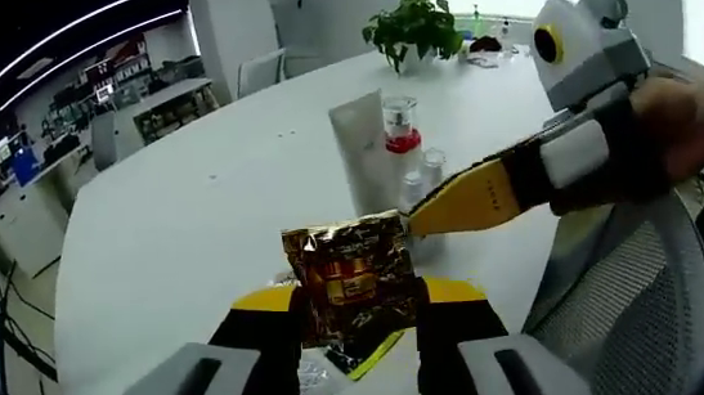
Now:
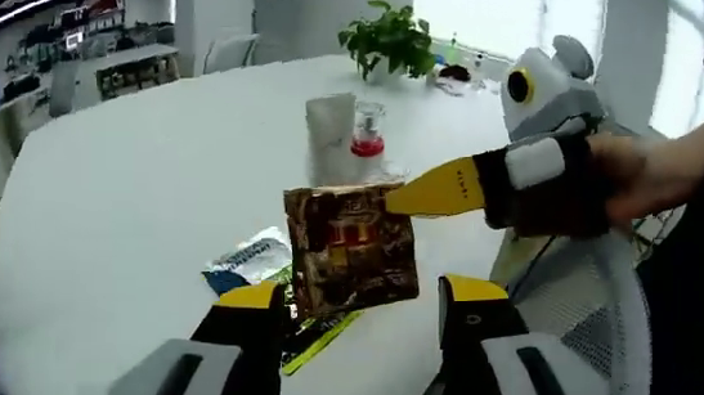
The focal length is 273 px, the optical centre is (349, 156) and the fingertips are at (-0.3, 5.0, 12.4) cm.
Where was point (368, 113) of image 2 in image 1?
[397, 108]
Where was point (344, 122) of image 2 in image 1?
[372, 124]
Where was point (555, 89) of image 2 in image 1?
[585, 46]
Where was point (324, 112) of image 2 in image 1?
[350, 118]
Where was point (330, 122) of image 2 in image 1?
[357, 127]
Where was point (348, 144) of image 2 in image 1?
[382, 144]
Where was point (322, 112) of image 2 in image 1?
[347, 118]
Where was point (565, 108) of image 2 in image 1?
[600, 70]
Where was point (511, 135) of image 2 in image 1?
[550, 97]
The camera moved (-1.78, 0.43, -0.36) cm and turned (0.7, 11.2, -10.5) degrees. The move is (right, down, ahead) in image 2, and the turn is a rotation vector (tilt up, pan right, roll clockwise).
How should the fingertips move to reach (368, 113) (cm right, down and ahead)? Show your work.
Same point in image 1: (397, 108)
Lens distortion: small
With the camera's turn undone = (397, 108) rotated by (-0.7, -11.2, 10.5) degrees = (351, 117)
Disparity in x = 351 - 368 = -17 px
Pixels from centre = 351 - 349 = 2 px
Depth = (focal length * move right - pixels from centre * move ahead) / disparity = (273 * (-1.78) - 2 * (-0.36)) / (-17) = (-485.94 - (-0.72)) / (-17) = -485.22 / (-17) = 28.5 cm
Right of the camera = (x - centre x) * depth / focal length = (368 - 349) * 28.5 / 273 = 2.0 cm
Down from the camera = (y - centre y) * depth / focal length = (113 - 156) * 28.5 / 273 = -4.5 cm
Offset = (right, down, depth) - fingertips = (2.0, -4.5, 28.5) - (-0.3, 5.0, 12.4) = (2.3, -9.5, 16.1) cm
Between the fingers? no
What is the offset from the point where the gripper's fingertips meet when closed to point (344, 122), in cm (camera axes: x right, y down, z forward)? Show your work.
Same point in image 1: (372, 124)
Lens distortion: small
With the camera's turn undone = (372, 124) rotated by (-0.7, -11.2, 10.5) degrees = (324, 127)
Disparity in x = 324 - 344 = -20 px
Pixels from centre = 324 - 349 = -25 px
Depth = (focal length * move right - pixels from centre * move ahead) / disparity = (273 * (-1.78) - (-25) * (-0.36)) / (-20) = (-485.94 - 9) / (-20) = -494.94 / (-20) = 24.7 cm
Right of the camera = (x - centre x) * depth / focal length = (344 - 349) * 24.7 / 273 = -0.5 cm
Down from the camera = (y - centre y) * depth / focal length = (122 - 156) * 24.7 / 273 = -3.1 cm
Offset = (right, down, depth) - fingertips = (-0.5, -3.1, 24.7) - (-0.3, 5.0, 12.4) = (-0.2, -8.1, 12.3) cm
Between the fingers? no
